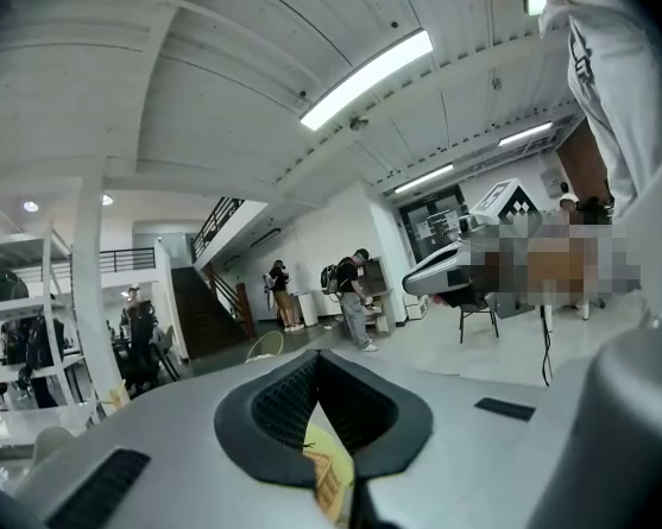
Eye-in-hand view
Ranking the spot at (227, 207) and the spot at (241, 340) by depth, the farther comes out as the spot at (227, 207).
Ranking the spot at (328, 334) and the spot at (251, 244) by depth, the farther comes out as the spot at (251, 244).
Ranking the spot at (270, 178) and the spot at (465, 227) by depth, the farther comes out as the spot at (270, 178).
